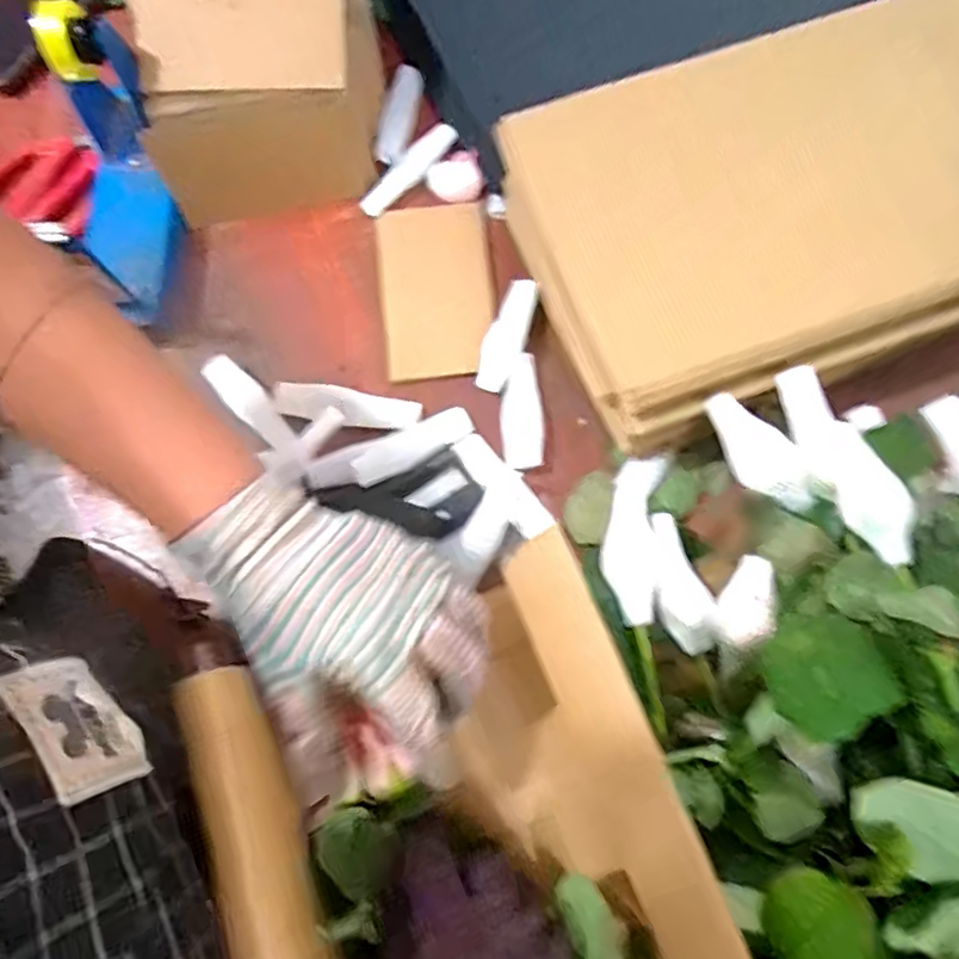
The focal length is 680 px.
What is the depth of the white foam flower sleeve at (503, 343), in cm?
48.0
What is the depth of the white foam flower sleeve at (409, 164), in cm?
51.7
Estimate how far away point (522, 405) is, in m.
0.46
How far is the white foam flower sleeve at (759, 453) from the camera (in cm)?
39.9
